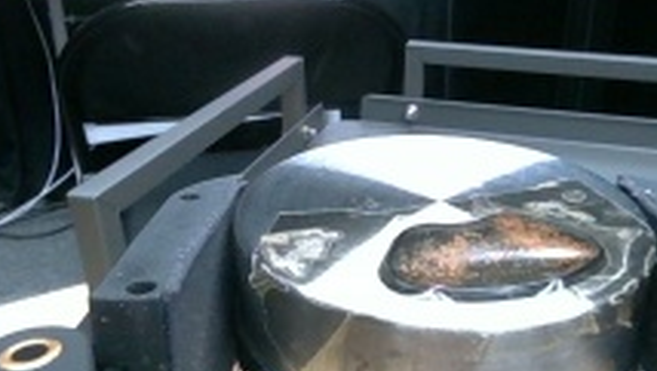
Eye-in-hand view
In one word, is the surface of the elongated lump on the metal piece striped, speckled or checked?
Speckled

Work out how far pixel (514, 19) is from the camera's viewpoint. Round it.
1.63 m.

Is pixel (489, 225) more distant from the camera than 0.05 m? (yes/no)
Yes.

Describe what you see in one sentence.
A shiny round metal piece with a dark, copper-speckled elongated lump on top sits among dark blocks and grey metal frames, with a dark background behind.

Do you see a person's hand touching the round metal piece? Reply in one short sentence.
No, there is no hand touching it.

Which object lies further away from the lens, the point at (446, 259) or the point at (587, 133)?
The point at (587, 133).

